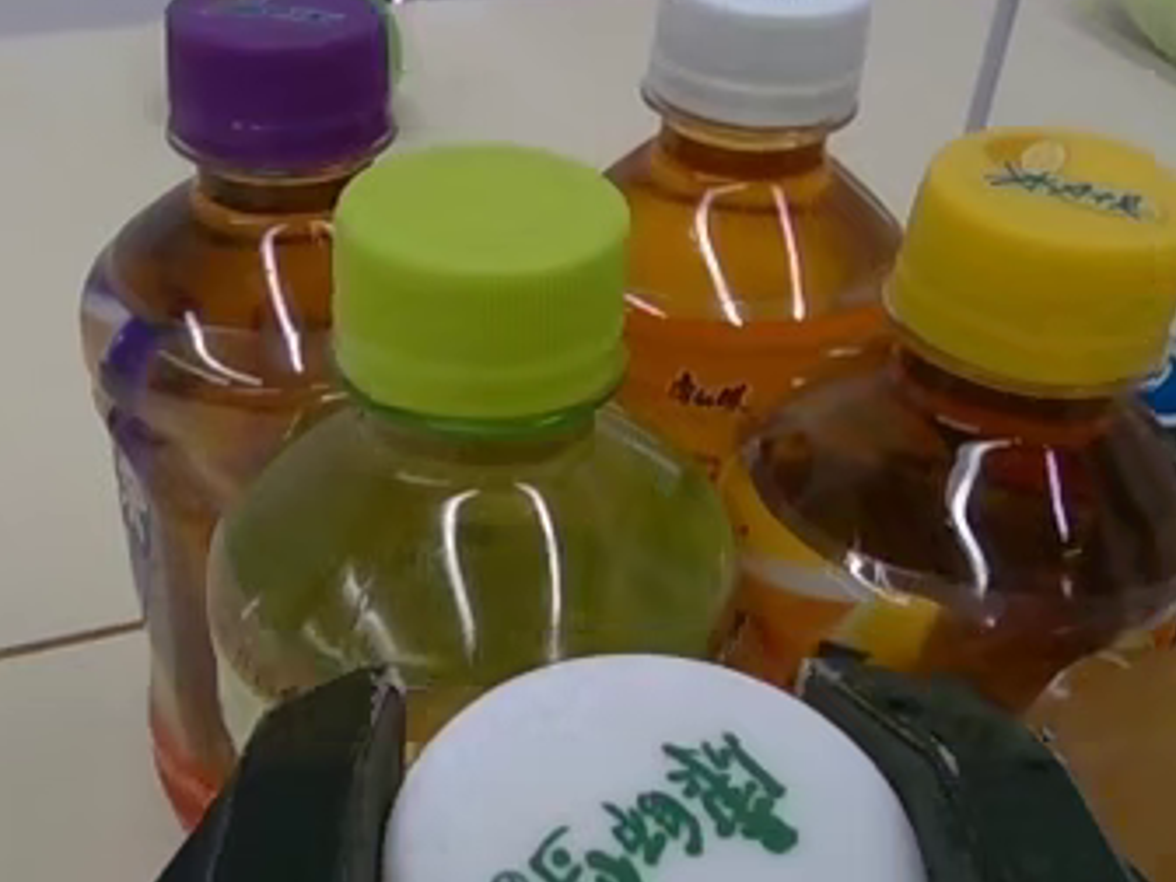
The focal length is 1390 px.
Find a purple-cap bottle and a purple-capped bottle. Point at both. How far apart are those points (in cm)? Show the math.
Purple-cap bottle: at (278, 57), depth ≈ 17.1 cm
Purple-capped bottle: at (208, 295), depth ≈ 18.8 cm
Gap across the image ≈ 2.9 cm
Depth gap = 18.8 − 17.1 = 1.7 cm
Straight-line distance = √(gap across the image² + depth gap²) = √(2.9² + 1.7²) = 3.4 cm
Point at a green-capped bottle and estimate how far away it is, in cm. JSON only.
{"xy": [477, 523], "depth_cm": 14.2}
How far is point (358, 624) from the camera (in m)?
0.14
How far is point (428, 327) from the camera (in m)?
0.13
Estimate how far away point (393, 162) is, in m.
0.14
